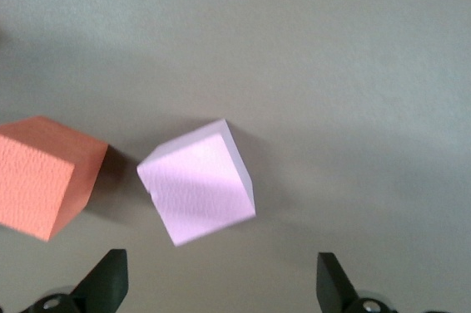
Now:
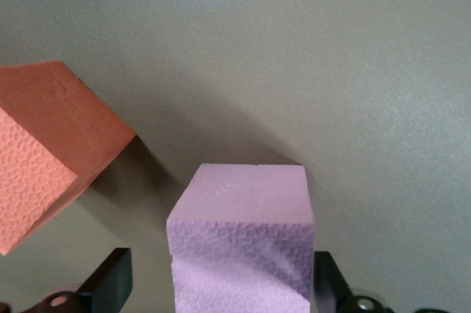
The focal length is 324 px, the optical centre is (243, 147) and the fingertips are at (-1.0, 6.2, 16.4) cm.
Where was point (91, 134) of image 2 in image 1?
[76, 146]
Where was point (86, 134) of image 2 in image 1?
[73, 146]
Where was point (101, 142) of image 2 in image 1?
[85, 149]
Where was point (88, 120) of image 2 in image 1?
[72, 140]
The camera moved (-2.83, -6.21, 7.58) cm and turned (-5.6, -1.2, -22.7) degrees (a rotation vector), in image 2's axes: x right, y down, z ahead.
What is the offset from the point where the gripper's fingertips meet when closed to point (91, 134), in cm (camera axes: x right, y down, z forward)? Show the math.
Same point in image 1: (76, 146)
Lens distortion: small
Corrected for the turn = (76, 146) rotated by (5.6, 1.2, 22.7) degrees = (101, 52)
Disparity in y = 52 - 134 = -82 px
Pixels from centre = 52 - 147 = -95 px
Depth = (focal length × move down - pixels from centre × move ahead) / disparity = (324 × (-6.21) - (-95) × 7.58) / (-82) = (-2012.04 - (-720.1)) / (-82) = -1291.94 / (-82) = 15.8 cm
Right of the camera = (x - centre x) × depth / focal length = (91 - 243) × 15.8 / 324 = -7.4 cm
Down from the camera = (y - centre y) × depth / focal length = (134 - 147) × 15.8 / 324 = -0.6 cm
Offset = (right, down, depth) - fingertips = (-7.4, -0.6, 15.8) - (-1.0, 6.2, 16.4) = (-6.4, -6.8, -0.6) cm
Between the fingers? no
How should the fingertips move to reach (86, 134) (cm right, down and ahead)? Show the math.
Same point in image 1: (73, 146)
Lens distortion: small
Corrected for the turn = (73, 146) rotated by (5.6, 1.2, 22.7) degrees = (99, 51)
Disparity in y = 51 - 134 = -83 px
Pixels from centre = 51 - 147 = -96 px
Depth = (focal length × move down - pixels from centre × move ahead) / disparity = (324 × (-6.21) - (-96) × 7.58) / (-83) = (-2012.04 - (-727.68)) / (-83) = -1284.36 / (-83) = 15.5 cm
Right of the camera = (x - centre x) × depth / focal length = (86 - 243) × 15.5 / 324 = -7.5 cm
Down from the camera = (y - centre y) × depth / focal length = (134 - 147) × 15.5 / 324 = -0.6 cm
Offset = (right, down, depth) - fingertips = (-7.5, -0.6, 15.5) - (-1.0, 6.2, 16.4) = (-6.5, -6.8, -0.9) cm
Between the fingers? no
